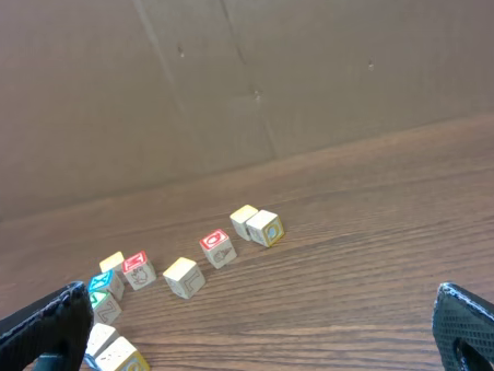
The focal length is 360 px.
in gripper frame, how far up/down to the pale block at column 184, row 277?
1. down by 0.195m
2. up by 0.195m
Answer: 1
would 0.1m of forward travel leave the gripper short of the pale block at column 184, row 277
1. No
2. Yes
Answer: 2
